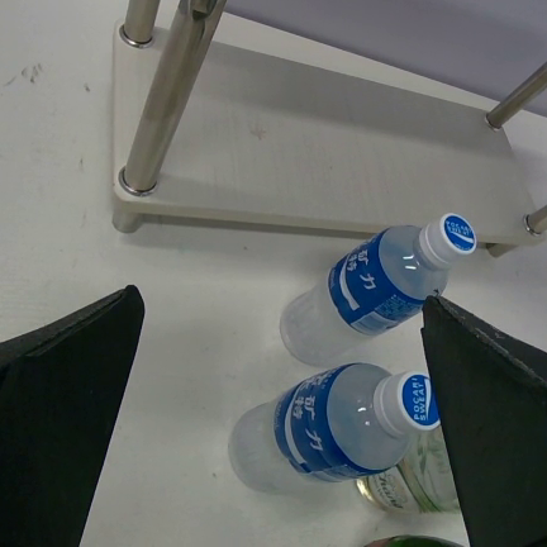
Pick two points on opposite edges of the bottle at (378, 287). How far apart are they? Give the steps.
Real size ≈ 6.3 cm
Edge pixels: (354, 249), (400, 321)
Apparent size = √((400 − 354)² + (321 − 249)²) = 85 px
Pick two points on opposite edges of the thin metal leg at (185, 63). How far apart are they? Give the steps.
Real size ≈ 2.2 cm
Edge pixels: (162, 55), (199, 68)
Apparent size = √((199 − 162)² + (68 − 55)²) = 39 px
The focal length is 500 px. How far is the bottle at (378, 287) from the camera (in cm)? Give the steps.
Distance from the camera = focal length × real size / apparent size = 500 × 6.3 / 85 = 37.1 cm
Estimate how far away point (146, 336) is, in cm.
40.2
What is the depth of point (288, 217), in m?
0.441
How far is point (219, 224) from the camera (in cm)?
47.9
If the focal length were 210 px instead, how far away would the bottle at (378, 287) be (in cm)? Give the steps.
Distance from the camera = focal length × real size / apparent size = 210 × 6.3 / 85 = 15.6 cm
